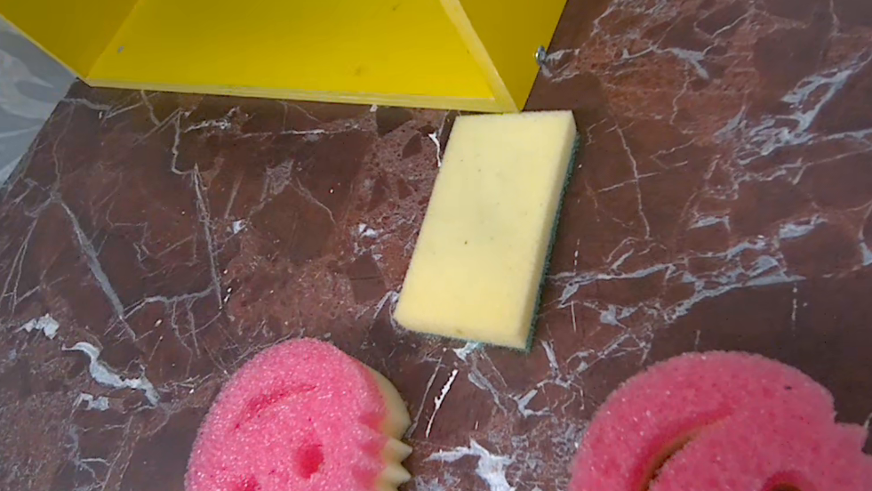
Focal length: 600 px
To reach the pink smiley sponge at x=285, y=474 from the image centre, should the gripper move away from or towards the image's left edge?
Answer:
Towards
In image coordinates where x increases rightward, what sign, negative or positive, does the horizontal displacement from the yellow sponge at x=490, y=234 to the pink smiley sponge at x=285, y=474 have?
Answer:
Negative
